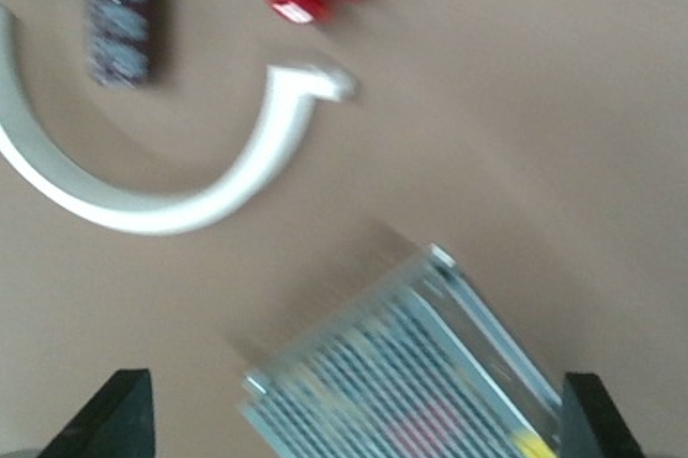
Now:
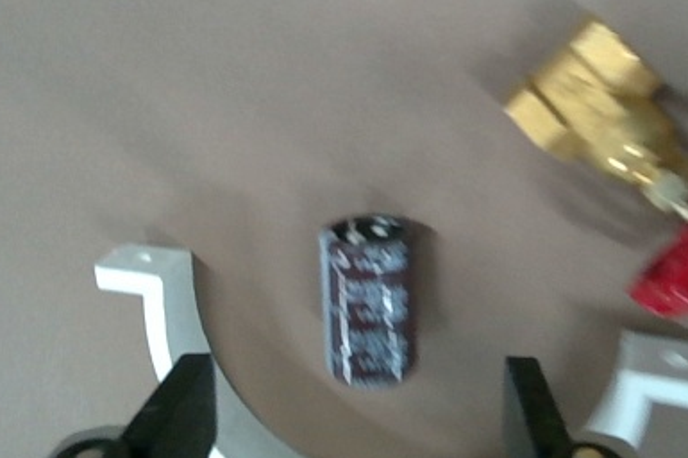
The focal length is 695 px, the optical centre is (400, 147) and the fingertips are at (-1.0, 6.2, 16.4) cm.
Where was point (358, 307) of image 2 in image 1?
[109, 25]
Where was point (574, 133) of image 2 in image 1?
out of view
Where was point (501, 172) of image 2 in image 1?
out of view
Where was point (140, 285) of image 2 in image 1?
out of view
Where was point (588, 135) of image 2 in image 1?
out of view
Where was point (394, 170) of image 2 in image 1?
out of view
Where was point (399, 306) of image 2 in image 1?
[140, 30]
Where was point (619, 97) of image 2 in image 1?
out of view
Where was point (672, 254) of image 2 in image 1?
out of view
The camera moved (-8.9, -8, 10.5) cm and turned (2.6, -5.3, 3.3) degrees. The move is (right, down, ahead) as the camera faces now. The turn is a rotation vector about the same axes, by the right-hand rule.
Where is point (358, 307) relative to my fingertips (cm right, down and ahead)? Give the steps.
Match in image 1: (109, 25)
Lens distortion: small
Corrected for the turn = (109, 25) rotated by (-2.6, 5.3, -3.3) degrees = (178, 75)
Parallax in y = 75 − 307 = -232 px
Pixels from centre = 75 − 147 = -72 px
Depth = (focal length × move down − pixels from centre × move ahead) ÷ parallax = (695 × (-8) − (-72) × 10.5) ÷ (-232) = (-5560 − (-756)) ÷ (-232) = -4804 ÷ (-232) = 20.7 cm
Right of the camera = (x − centre x) × depth ÷ focal length = (358 − 400) × 20.7 ÷ 695 = -1.3 cm
Down from the camera = (y − centre y) × depth ÷ focal length = (307 − 147) × 20.7 ÷ 695 = 4.8 cm
Offset = (right, down, depth) − fingertips = (-1.3, 4.8, 20.7) − (-1.0, 6.2, 16.4) = (-0.3, -1.4, 4.3) cm
Between the fingers? no
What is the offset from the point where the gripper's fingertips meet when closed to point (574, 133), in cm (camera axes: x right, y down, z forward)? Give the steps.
Match in image 1: out of view, so can't triangulate
Depth ≈ 18.3 cm
Right of the camera = (x − centre x) × depth ÷ focal length = (574 − 400) × 18.3 ÷ 695 = 4.6 cm
Down from the camera = (y − centre y) × depth ÷ focal length = (133 − 147) × 18.3 ÷ 695 = -0.4 cm
Offset = (right, down, depth) − fingertips = (4.6, -0.4, 18.3) − (-1.0, 6.2, 16.4) = (5.6, -6.6, 1.9) cm
Between the fingers? no
